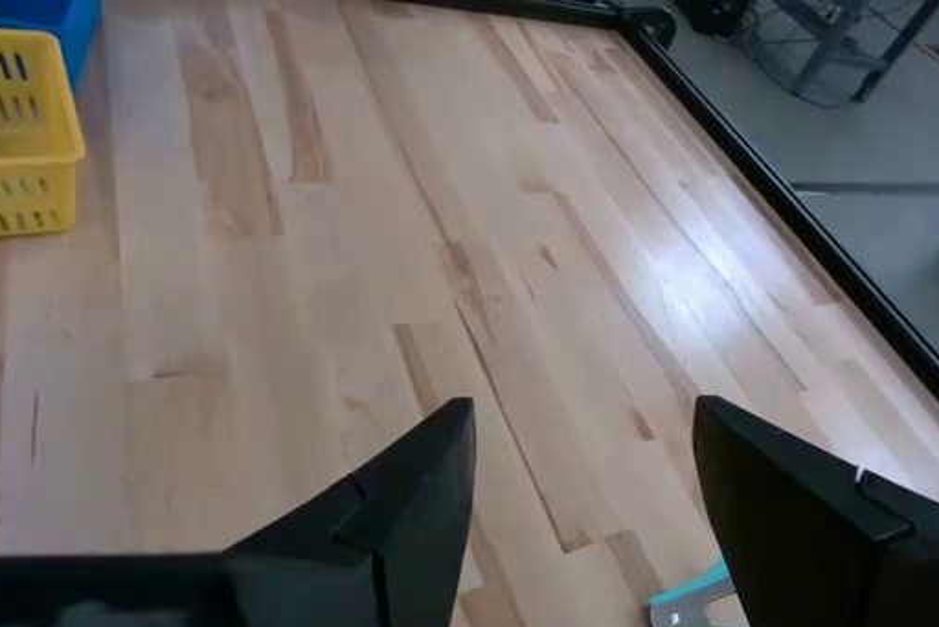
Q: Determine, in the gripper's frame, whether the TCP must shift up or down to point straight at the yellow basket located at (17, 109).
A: up
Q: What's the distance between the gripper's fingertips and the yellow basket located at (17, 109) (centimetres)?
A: 42.1 centimetres
